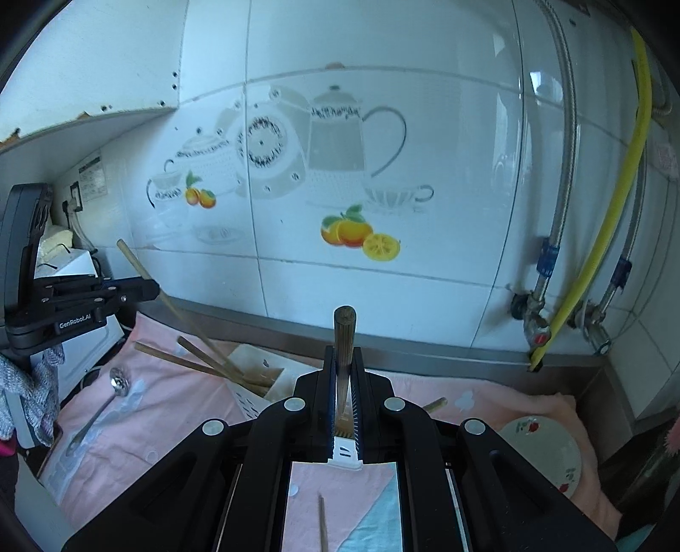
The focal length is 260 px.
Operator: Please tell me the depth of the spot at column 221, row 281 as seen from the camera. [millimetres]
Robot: Around 413 millimetres.
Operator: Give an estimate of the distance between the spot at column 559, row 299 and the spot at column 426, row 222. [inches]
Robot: Around 9.3 inches.
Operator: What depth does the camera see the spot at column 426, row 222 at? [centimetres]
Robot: Around 28.6 centimetres.
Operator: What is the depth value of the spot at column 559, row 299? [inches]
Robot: Around 11.0 inches.
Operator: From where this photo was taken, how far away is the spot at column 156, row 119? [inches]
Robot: Around 10.9 inches.
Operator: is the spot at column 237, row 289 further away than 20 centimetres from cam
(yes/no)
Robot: Yes.
